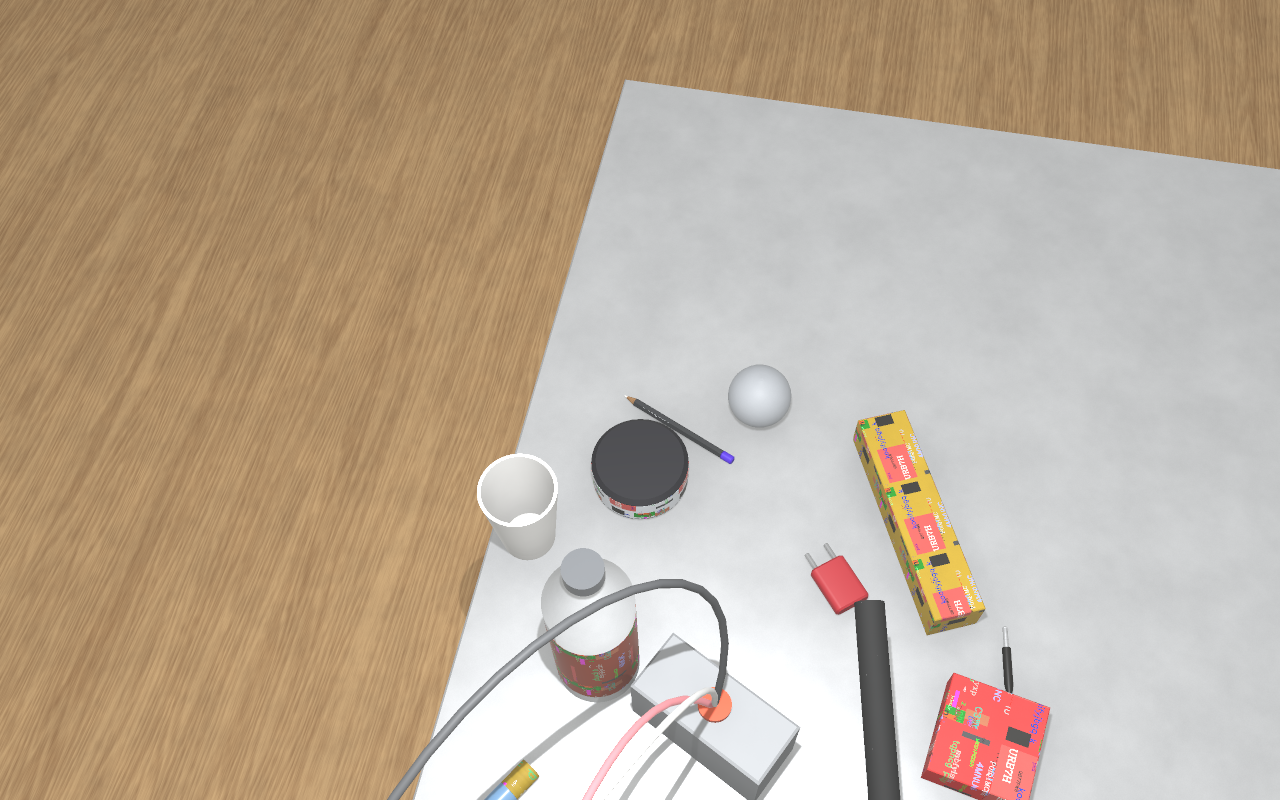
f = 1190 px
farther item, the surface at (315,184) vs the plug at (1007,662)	The surface at (315,184).
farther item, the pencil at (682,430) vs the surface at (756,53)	The surface at (756,53).
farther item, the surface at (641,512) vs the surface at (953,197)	The surface at (953,197).
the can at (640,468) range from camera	1.027 m.
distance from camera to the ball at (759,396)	1.039 m.
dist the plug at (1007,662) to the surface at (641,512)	0.324 m.
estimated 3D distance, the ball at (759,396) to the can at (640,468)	0.122 m.
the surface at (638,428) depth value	1.046 m.
